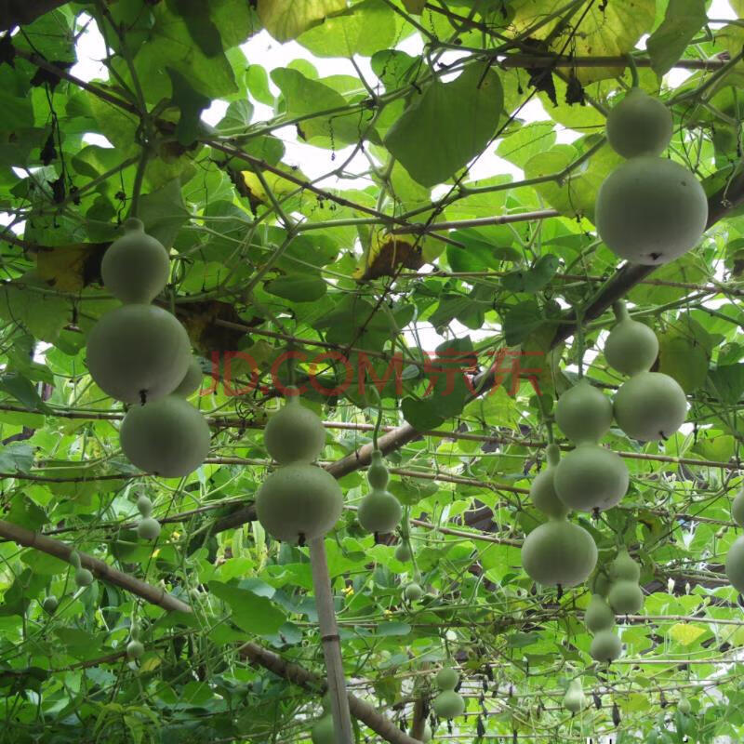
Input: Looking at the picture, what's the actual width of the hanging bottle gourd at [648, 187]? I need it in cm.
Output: Looks like 11.1 cm.
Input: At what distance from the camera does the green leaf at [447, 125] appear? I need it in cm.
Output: 157.4 cm or so.
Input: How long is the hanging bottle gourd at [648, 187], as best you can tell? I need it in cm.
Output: Somewhere around 22.0 cm.
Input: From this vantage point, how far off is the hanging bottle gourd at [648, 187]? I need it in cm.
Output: Estimated at 142.0 cm.
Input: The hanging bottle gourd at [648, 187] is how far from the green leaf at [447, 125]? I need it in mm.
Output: It's about 281 mm.
